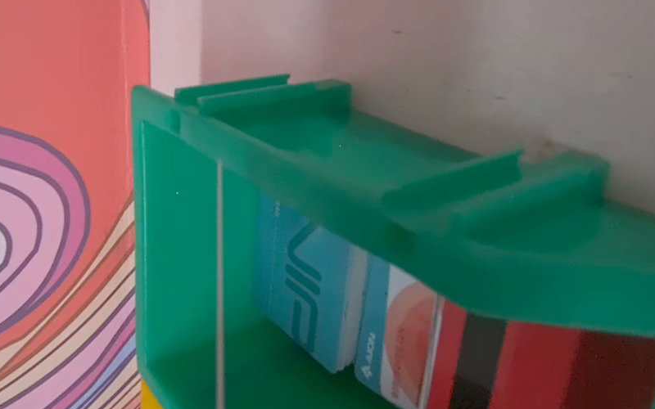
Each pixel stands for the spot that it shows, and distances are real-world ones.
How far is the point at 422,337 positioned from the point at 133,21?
0.934 ft

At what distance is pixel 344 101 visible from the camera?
213 mm

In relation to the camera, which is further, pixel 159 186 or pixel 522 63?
pixel 159 186

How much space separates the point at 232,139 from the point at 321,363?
0.362 feet

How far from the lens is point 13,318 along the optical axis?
0.388m

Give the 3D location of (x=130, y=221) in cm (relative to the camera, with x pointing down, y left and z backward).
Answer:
(1.3, 16.0, -42.3)

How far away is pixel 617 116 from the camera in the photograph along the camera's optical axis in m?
0.157

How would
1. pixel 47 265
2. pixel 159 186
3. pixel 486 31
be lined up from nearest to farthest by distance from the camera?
pixel 486 31, pixel 159 186, pixel 47 265

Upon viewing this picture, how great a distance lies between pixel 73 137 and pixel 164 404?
0.223 m

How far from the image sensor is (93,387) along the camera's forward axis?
46.1 centimetres

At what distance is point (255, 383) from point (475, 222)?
0.143 metres

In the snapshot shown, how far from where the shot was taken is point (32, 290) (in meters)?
0.390

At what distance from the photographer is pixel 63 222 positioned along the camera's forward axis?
0.387m

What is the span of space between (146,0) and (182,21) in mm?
79

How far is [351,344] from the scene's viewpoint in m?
0.220

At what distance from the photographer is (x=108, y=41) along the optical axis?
1.178 ft

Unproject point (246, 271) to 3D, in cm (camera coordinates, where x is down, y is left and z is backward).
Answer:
(2.7, 3.8, -24.6)

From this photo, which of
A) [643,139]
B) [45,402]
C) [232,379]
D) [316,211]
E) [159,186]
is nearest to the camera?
[316,211]

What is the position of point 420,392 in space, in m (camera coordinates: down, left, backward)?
(0.059, -0.029, -0.205)

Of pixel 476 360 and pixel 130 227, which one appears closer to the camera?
pixel 476 360

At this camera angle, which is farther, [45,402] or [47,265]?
[45,402]

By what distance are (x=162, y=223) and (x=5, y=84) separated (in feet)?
0.664

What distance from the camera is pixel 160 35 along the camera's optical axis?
325 millimetres
